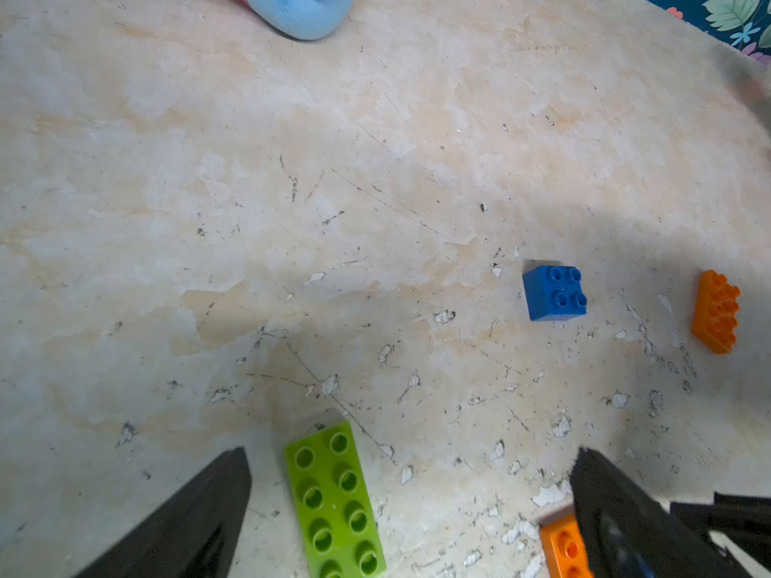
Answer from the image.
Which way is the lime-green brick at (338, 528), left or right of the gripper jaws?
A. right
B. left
B.
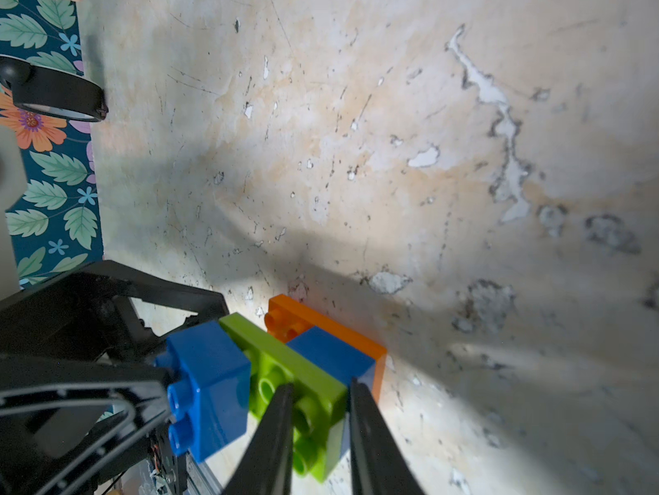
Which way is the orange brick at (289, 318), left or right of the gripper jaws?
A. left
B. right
A.
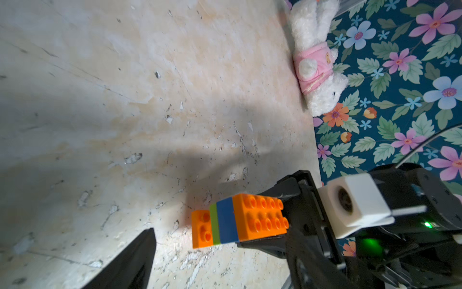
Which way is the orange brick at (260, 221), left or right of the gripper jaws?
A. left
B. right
B.
